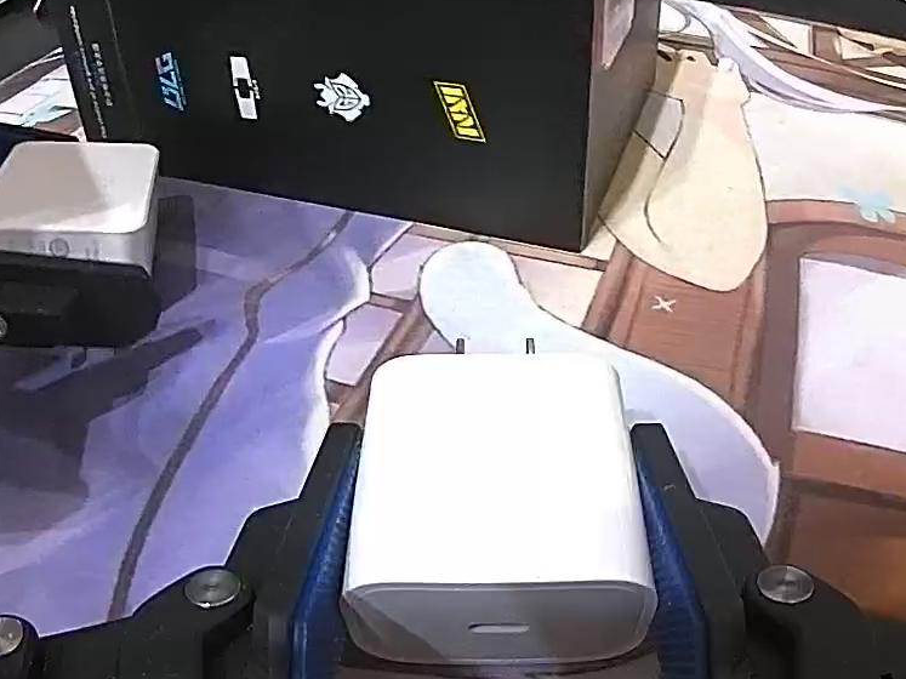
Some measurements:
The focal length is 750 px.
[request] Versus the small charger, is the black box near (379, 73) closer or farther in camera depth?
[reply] farther
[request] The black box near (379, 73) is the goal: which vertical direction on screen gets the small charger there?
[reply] up
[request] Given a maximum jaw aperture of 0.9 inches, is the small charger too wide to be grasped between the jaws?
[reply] yep
